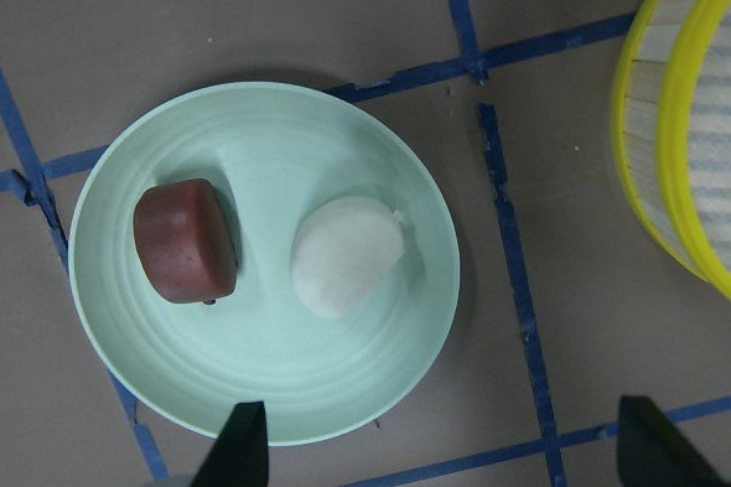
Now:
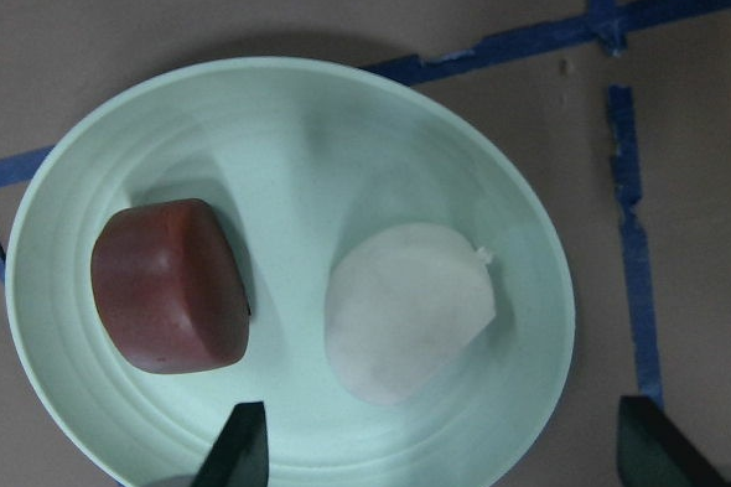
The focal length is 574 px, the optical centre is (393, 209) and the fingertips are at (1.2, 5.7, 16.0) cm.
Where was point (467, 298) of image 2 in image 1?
[386, 242]
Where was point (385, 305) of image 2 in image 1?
[330, 244]
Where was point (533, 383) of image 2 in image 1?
[437, 313]
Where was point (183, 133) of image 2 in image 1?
[196, 135]
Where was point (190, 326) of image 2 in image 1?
[199, 259]
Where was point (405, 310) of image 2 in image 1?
[343, 248]
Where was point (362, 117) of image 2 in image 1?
[316, 123]
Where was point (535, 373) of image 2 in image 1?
[438, 305]
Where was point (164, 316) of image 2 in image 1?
[182, 252]
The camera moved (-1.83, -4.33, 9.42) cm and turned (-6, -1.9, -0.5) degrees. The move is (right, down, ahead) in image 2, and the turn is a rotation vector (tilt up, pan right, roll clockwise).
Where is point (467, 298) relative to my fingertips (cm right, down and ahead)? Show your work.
In image 1: (386, 242)
Lens distortion: small
With the camera's turn undone = (386, 242) rotated by (6, 1.9, 0.5) degrees = (405, 182)
Parallax in y = 182 - 298 = -116 px
Pixels from centre = 182 - 209 = -27 px
Depth = (focal length * move down - pixels from centre * move ahead) / parallax = (574 * (-4.33) - (-27) * 9.42) / (-116) = (-2485.42 - (-254.34)) / (-116) = -2231.08 / (-116) = 19.2 cm
Right of the camera = (x - centre x) * depth / focal length = (467 - 393) * 19.2 / 574 = 2.5 cm
Down from the camera = (y - centre y) * depth / focal length = (298 - 209) * 19.2 / 574 = 3.0 cm
From the fingertips = (right, down, depth) - fingertips = (2.5, 3.0, 19.2) - (1.2, 5.7, 16.0) = (1.3, -2.7, 3.2) cm
Between the fingers? no
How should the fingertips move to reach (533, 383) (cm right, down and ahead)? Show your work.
In image 1: (437, 313)
Lens distortion: small
With the camera's turn undone = (437, 313) rotated by (6, 1.9, 0.5) degrees = (455, 253)
Parallax in y = 253 - 383 = -130 px
Pixels from centre = 253 - 209 = 44 px
Depth = (focal length * move down - pixels from centre * move ahead) / parallax = (574 * (-4.33) - 44 * 9.42) / (-130) = (-2485.42 - 414.48) / (-130) = -2899.9 / (-130) = 22.3 cm
Right of the camera = (x - centre x) * depth / focal length = (533 - 393) * 22.3 / 574 = 5.4 cm
Down from the camera = (y - centre y) * depth / focal length = (383 - 209) * 22.3 / 574 = 6.8 cm
From the fingertips = (right, down, depth) - fingertips = (5.4, 6.8, 22.3) - (1.2, 5.7, 16.0) = (4.2, 1.1, 6.3) cm
Between the fingers? no
